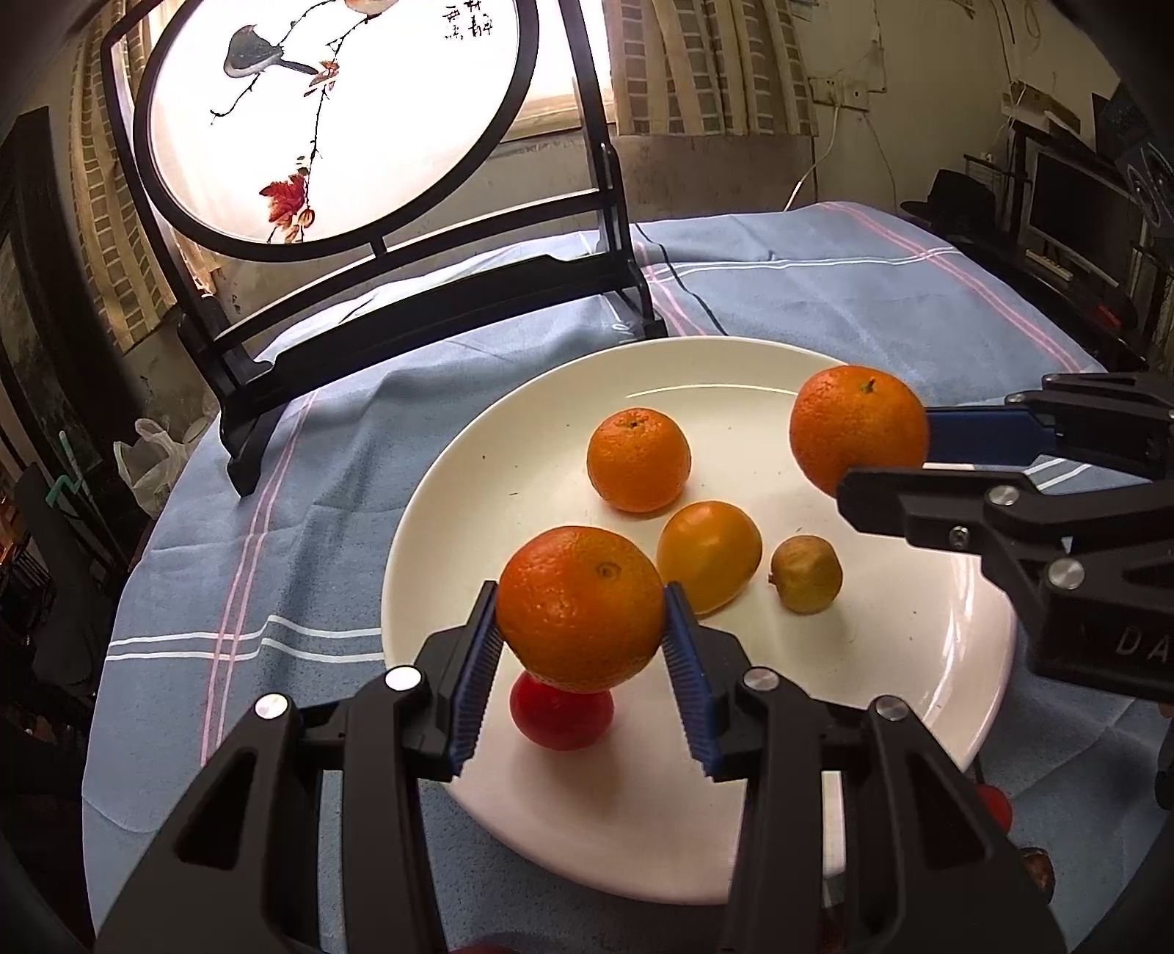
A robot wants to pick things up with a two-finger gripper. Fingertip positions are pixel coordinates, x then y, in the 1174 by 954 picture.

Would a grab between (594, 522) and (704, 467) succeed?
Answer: Yes

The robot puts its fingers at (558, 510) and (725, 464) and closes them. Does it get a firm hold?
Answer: Yes

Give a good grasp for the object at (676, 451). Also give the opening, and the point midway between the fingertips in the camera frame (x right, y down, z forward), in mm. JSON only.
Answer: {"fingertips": [[569, 491], [715, 472]], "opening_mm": 67, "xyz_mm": [28, -1, 201]}

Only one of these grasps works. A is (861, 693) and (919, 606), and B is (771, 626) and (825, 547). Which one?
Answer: B

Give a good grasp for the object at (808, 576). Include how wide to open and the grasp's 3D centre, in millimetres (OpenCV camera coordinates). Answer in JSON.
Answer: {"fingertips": [[740, 531], [869, 635]], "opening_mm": 68, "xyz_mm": [85, 38, 154]}

